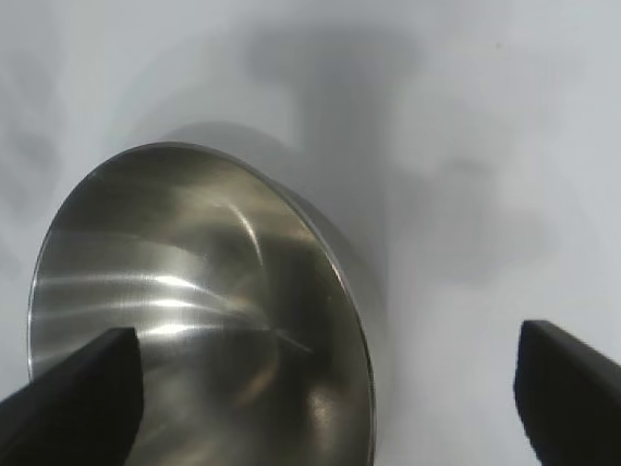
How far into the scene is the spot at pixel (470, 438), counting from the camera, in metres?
0.266 metres

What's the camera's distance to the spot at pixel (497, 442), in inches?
10.3 inches

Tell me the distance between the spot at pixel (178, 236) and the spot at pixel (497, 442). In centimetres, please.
19.6 centimetres

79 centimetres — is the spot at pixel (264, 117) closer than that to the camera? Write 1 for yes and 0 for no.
1

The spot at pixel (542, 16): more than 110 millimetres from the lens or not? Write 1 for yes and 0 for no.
1

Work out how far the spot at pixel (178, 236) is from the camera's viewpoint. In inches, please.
12.6 inches

